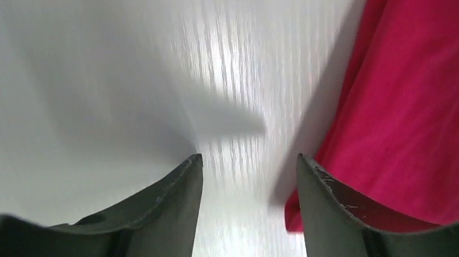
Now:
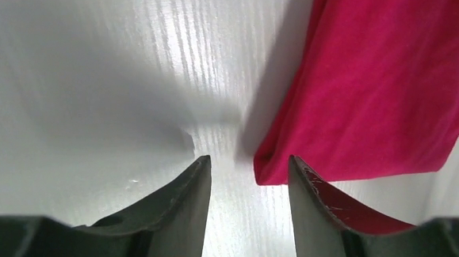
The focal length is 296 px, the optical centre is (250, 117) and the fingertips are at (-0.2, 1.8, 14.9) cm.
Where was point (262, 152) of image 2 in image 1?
[293, 200]
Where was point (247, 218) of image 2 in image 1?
out of view
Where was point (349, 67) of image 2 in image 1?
[380, 124]
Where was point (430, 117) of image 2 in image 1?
out of view
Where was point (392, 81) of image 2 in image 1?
[422, 139]
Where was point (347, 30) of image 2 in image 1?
[379, 91]
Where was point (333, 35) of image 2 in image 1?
[365, 95]
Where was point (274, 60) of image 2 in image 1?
[309, 118]
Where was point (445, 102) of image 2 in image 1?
out of view
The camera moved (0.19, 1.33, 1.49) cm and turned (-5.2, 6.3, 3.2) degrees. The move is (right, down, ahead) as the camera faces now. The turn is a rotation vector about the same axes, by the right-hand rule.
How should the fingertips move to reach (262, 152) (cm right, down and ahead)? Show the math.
Same point in image 1: (293, 200)
Lens distortion: small, but the parallax is too slight for a reliable depth
Depth by eye: about 16.9 cm
Right of the camera = (x - centre x) * depth / focal length = (262 - 250) * 16.9 / 296 = 0.7 cm
Down from the camera = (y - centre y) * depth / focal length = (152 - 117) * 16.9 / 296 = 2.0 cm
Offset = (right, down, depth) - fingertips = (0.7, 2.0, 16.9) - (-0.2, 1.8, 14.9) = (0.9, 0.2, 2.0) cm
Between the fingers? maybe
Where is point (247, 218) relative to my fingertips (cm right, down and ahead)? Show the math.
Same point in image 1: out of view, so can't triangulate
Depth by eye: about 18.8 cm
Right of the camera = (x - centre x) * depth / focal length = (247 - 250) * 18.8 / 296 = -0.2 cm
Down from the camera = (y - centre y) * depth / focal length = (218 - 117) * 18.8 / 296 = 6.4 cm
Offset = (right, down, depth) - fingertips = (-0.2, 6.4, 18.8) - (-0.2, 1.8, 14.9) = (0.0, 4.6, 3.9) cm
Between the fingers? no
